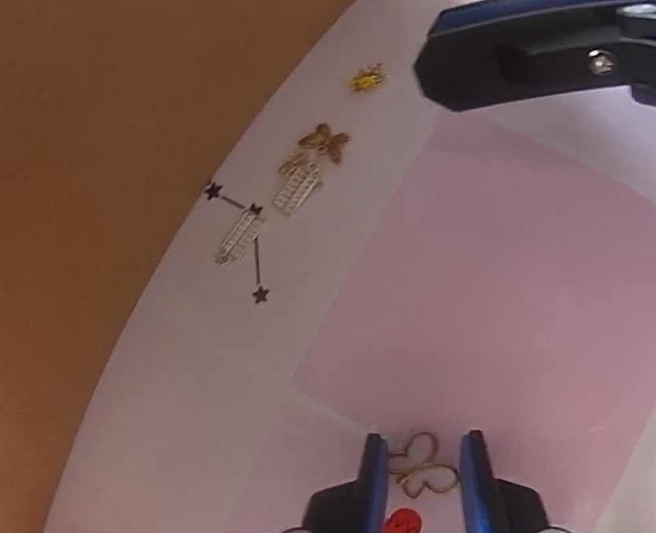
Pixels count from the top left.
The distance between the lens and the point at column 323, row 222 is 15cm.
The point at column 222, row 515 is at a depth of 13cm.
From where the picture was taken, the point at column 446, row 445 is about 13cm away.
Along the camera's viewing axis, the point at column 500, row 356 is 13cm out.
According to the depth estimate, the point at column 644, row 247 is 13cm from the camera.
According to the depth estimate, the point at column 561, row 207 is 14cm from the camera.
